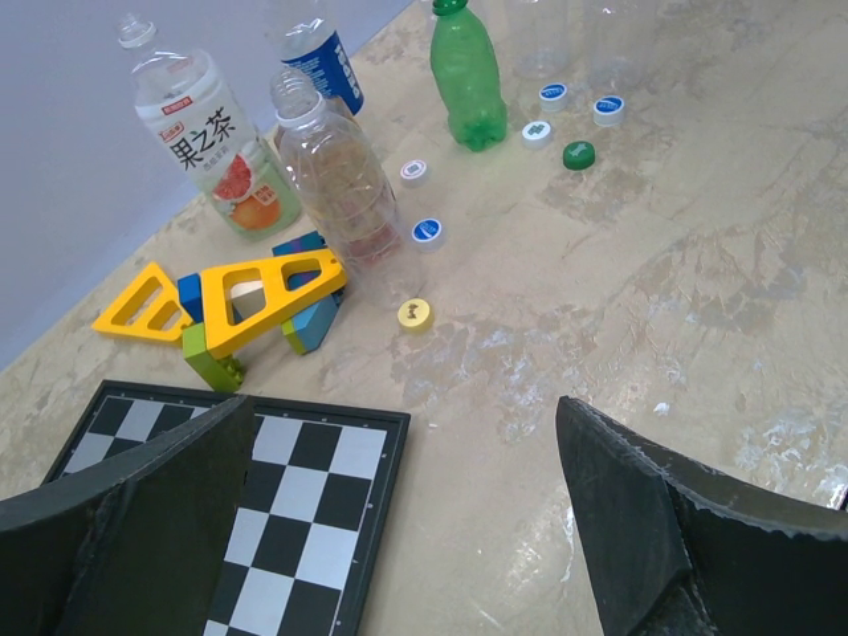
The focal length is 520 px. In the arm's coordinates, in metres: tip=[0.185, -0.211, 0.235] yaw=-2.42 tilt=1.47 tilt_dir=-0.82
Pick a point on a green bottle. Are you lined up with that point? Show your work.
Green bottle: at (464, 62)
Where the gripper would land if it went straight down: (520, 561)
Gap right in the image ≈ 0.009 m (as if seen from straight overhead; perspective puts the point's pixel left of the landing spot)
Gap up in the image ≈ 0.397 m
Image right, in the arm's axes = (cos(yaw), sin(yaw)) = (cos(-2.42), sin(-2.42)) = (-0.751, -0.661)
Image up, in the arm's axes = (-sin(yaw), cos(yaw)) = (0.661, -0.751)
Move = gap right * image right + gap up * image up = 0.009 * (-0.751, -0.661) + 0.397 * (0.661, -0.751) = (0.256, -0.304) m
Goal = tip + move = (0.185, -0.211) + (0.256, -0.304) = (0.441, -0.515) m
Length of the move = sqrt(0.256^2 + (-0.304)^2) = 0.397 m
Lined up (within 0.02 m)? 0.397 >= 0.02, so no
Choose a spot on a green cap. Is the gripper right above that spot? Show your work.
Green cap: at (578, 155)
Where the gripper would land if it went straight down: (520, 561)
Gap right in the image ≈ 0.095 m
Gap up in the image ≈ 0.345 m
Image right, in the arm's axes = (cos(yaw), sin(yaw)) = (cos(-2.42), sin(-2.42)) = (-0.751, -0.661)
Image up, in the arm's axes = (-sin(yaw), cos(yaw)) = (0.661, -0.751)
Move = gap right * image right + gap up * image up = 0.095 * (-0.751, -0.661) + 0.345 * (0.661, -0.751) = (0.157, -0.322) m
Goal = tip + move = (0.185, -0.211) + (0.157, -0.322) = (0.342, -0.533) m
Length of the move = sqrt(0.157^2 + (-0.322)^2) = 0.358 m
Lined up (within 0.02 m)? 0.358 >= 0.02, so no
